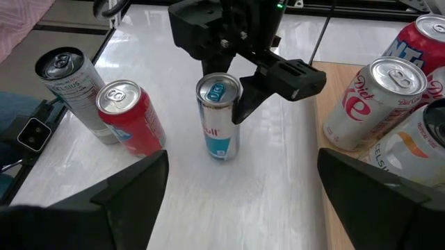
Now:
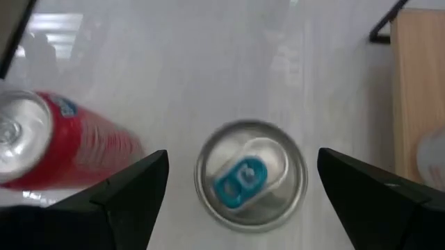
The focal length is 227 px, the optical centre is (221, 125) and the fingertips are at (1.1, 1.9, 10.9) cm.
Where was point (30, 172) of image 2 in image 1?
[125, 114]
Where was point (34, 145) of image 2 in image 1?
[129, 103]
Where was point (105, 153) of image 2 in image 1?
[153, 121]
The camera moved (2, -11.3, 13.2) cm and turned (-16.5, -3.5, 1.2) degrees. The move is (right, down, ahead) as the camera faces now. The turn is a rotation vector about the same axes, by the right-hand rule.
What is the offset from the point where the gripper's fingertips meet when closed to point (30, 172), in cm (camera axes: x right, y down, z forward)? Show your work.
In image 1: (125, 114)
Lens distortion: small
With the camera's turn undone = (125, 114) rotated by (16.5, 3.5, -1.2) degrees = (135, 49)
Shift in y = 49 - 172 = -123 px
Pixels from centre = 49 - 125 = -76 px
Depth = (focal length * move down - pixels from centre * move ahead) / shift = (227 * (-11.3) - (-76) * 13.2) / (-123) = (-2565.1 - (-1003.2)) / (-123) = -1561.9 / (-123) = 12.7 cm
Right of the camera ≈ -10.9 cm
Down from the camera ≈ 2.7 cm
Offset = (right, down, depth) - fingertips = (-10.9, 2.7, 12.7) - (1.1, 1.9, 10.9) = (-12.0, 0.8, 1.8) cm
Between the fingers? no
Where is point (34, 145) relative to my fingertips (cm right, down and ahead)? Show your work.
In image 1: (129, 103)
Lens distortion: small
With the camera's turn undone = (129, 103) rotated by (16.5, 3.5, -1.2) degrees = (138, 36)
Shift in y = 36 - 145 = -109 px
Pixels from centre = 36 - 125 = -89 px
Depth = (focal length * move down - pixels from centre * move ahead) / shift = (227 * (-11.3) - (-89) * 13.2) / (-109) = (-2565.1 - (-1174.8)) / (-109) = -1390.3 / (-109) = 12.8 cm
Right of the camera ≈ -10.7 cm
Down from the camera ≈ 1.2 cm
Offset = (right, down, depth) - fingertips = (-10.7, 1.2, 12.8) - (1.1, 1.9, 10.9) = (-11.8, -0.7, 1.9) cm
Between the fingers? no
